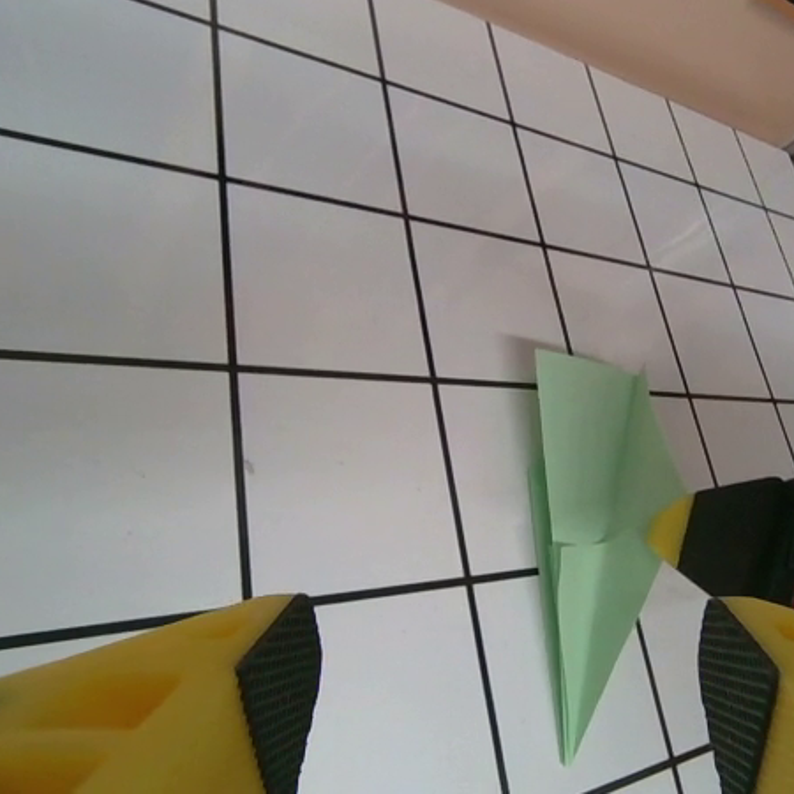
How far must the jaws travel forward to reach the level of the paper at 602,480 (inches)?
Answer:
10.2
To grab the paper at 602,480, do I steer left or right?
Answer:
right
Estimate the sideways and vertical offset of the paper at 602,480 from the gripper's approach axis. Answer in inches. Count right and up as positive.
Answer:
(2.2, -6.2)
